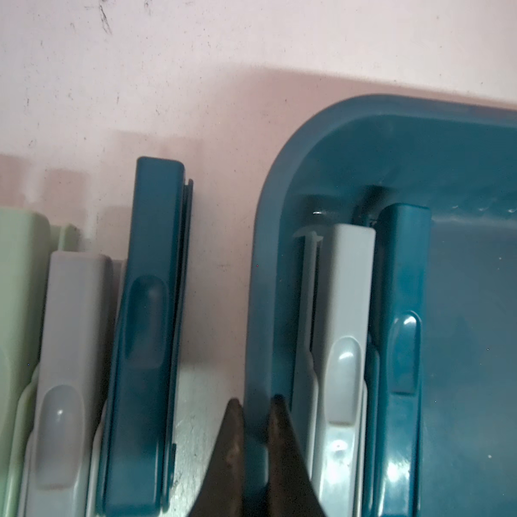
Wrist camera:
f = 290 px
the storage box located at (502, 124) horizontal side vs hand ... Right
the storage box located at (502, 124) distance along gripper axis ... 5.8 cm
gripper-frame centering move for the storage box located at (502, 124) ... Right by 10.0 cm / up by 8.0 cm
